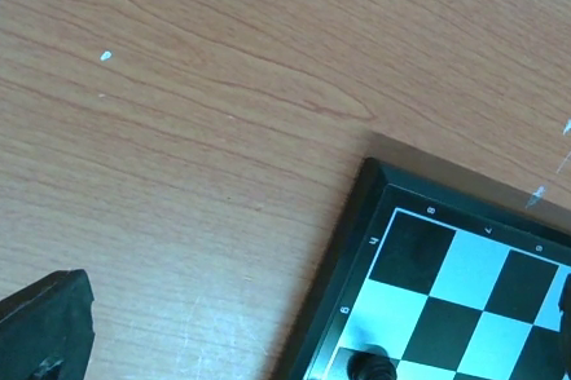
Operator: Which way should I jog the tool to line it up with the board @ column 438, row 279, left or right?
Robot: right
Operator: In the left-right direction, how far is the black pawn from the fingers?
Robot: 20 mm right
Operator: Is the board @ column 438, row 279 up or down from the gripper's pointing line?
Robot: down
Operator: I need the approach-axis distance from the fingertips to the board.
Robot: roughly 101 mm
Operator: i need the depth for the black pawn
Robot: roughly 213 mm
